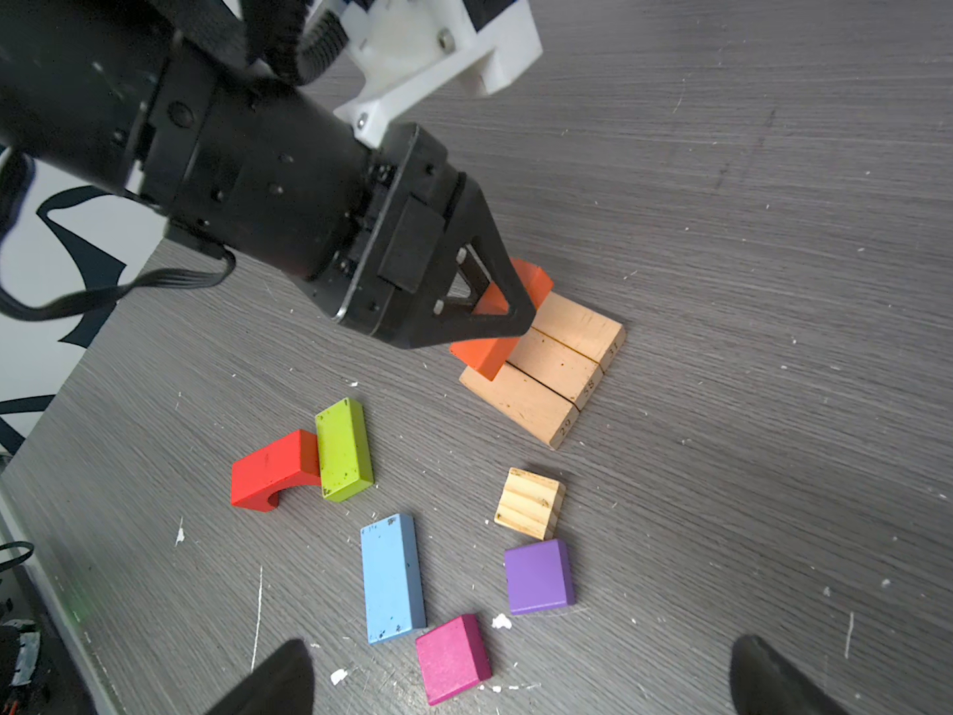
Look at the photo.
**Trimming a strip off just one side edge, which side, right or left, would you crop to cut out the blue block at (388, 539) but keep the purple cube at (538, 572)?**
left

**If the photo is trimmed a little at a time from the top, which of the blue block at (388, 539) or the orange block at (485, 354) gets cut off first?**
the orange block

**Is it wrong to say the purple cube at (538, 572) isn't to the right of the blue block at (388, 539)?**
yes

